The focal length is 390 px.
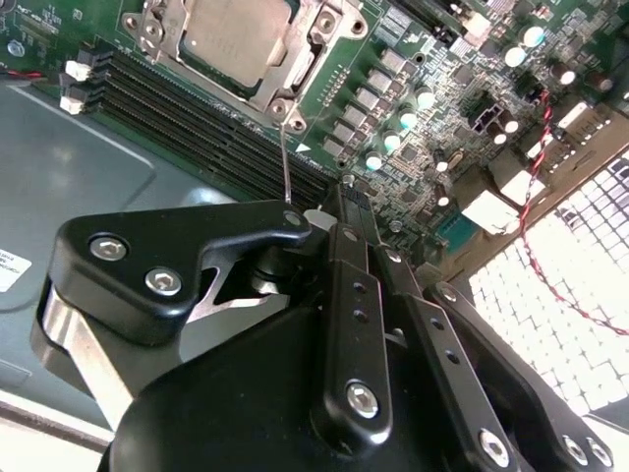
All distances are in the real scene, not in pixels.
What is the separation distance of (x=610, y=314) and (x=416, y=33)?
0.452 ft

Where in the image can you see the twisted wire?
(538, 161)

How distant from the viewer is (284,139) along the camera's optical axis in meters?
0.213

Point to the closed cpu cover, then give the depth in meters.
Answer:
[277,88], 0.189 meters

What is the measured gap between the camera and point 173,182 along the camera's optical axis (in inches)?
8.89

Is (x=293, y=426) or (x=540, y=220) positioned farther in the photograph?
(x=540, y=220)

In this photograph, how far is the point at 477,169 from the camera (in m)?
0.202

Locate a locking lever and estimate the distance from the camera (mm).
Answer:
(286,162), 216 mm

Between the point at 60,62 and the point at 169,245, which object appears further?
the point at 60,62

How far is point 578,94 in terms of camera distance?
0.176 meters

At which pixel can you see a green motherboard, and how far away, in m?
(432, 50), 0.178 m

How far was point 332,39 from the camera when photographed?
17.7cm

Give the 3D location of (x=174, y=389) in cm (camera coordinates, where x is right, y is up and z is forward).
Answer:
(-2.1, -2.4, 5.9)

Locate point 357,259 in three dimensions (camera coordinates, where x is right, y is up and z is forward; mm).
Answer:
(13, -7, 112)

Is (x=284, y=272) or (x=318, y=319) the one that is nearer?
(x=318, y=319)

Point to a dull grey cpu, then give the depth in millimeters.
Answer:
(237, 33), 177 millimeters

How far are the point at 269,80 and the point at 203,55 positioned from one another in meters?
0.033

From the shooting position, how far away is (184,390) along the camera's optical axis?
0.059 m

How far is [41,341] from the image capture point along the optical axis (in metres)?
0.081

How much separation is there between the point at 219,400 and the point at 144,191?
17.6 cm

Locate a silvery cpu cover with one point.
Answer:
(307,61)

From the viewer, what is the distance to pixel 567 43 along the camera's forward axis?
170 millimetres
